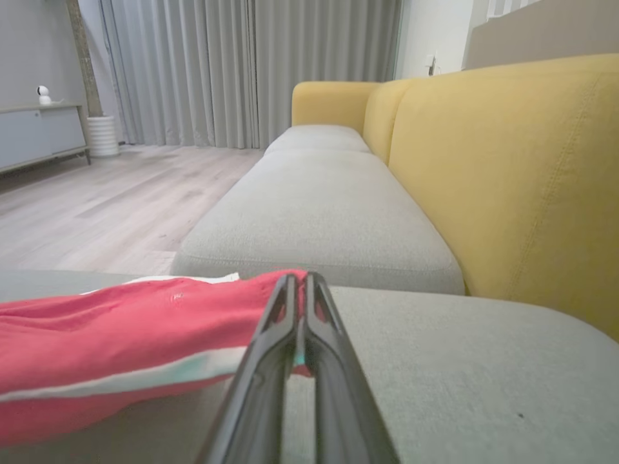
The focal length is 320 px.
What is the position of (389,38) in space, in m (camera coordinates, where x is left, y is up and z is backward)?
(-0.781, 1.883, -3.255)

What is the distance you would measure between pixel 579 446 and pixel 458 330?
14.0 cm

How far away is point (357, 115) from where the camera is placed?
2.628 metres

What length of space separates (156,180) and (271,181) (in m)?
1.731

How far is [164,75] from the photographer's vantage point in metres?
3.464

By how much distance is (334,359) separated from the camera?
0.233 ft

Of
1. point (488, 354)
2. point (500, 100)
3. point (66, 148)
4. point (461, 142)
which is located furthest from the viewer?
point (66, 148)

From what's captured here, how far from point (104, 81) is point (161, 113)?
610 millimetres

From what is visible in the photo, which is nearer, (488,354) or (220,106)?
(488,354)

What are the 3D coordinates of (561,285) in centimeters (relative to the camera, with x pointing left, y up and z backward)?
(-39.7, -8.5, -49.8)

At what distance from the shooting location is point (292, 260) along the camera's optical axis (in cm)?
56.0

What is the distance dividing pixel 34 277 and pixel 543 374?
2.038ft

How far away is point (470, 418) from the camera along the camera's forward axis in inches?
9.40

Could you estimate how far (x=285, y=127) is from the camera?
3.576 m

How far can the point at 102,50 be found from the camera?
10.743ft

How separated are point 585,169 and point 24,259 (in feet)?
5.535

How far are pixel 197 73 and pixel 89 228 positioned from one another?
2566 mm

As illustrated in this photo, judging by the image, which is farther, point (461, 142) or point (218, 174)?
point (218, 174)

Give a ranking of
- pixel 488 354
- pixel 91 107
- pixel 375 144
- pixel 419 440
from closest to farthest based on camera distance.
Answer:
pixel 419 440, pixel 488 354, pixel 375 144, pixel 91 107

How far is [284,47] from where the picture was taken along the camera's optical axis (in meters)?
3.311

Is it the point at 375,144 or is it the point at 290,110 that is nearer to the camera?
the point at 375,144

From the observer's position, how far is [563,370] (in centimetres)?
29.8

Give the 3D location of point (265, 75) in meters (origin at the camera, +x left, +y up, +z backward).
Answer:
(0.463, 1.623, -3.415)
